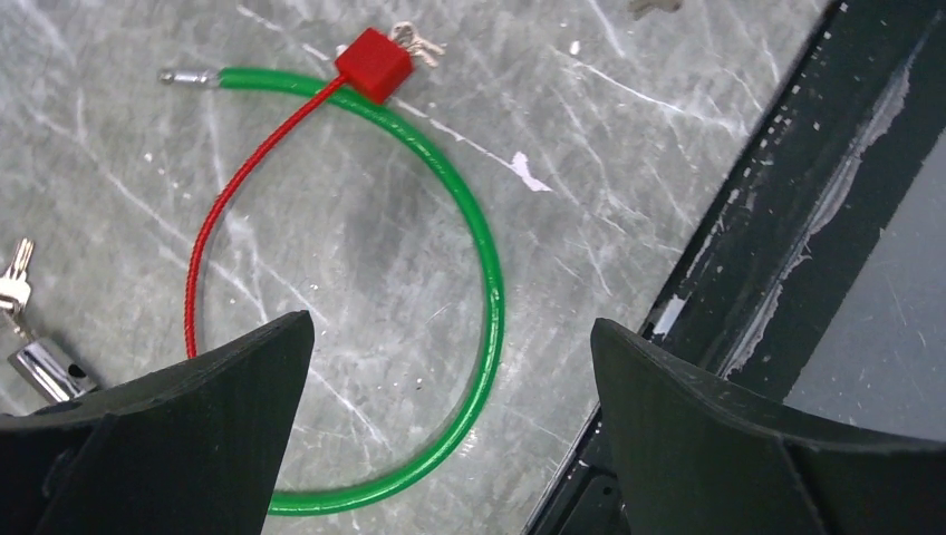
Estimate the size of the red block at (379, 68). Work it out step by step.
Real size: about 3.4 cm
Edge pixels: (353, 42), (398, 87)
Apparent size = sqrt((398 - 353)^2 + (87 - 42)^2) = 64 px
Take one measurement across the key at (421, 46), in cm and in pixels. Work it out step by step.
Real size: about 3.2 cm
Edge pixels: (394, 25), (438, 60)
Apparent size = sqrt((438 - 394)^2 + (60 - 25)^2) = 56 px
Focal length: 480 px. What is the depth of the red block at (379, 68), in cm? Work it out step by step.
Depth = focal length * real size / apparent size = 480 * 3.4 / 64 = 25.5 cm
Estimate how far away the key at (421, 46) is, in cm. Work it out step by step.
Depth = focal length * real size / apparent size = 480 * 3.2 / 56 = 27.4 cm
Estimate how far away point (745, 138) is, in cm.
32.5
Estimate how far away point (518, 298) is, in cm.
31.8
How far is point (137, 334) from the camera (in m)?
0.289
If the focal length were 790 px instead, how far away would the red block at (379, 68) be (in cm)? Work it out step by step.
Depth = focal length * real size / apparent size = 790 * 3.4 / 64 = 42.0 cm
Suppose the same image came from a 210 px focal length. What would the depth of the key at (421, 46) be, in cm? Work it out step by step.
Depth = focal length * real size / apparent size = 210 * 3.2 / 56 = 12.0 cm
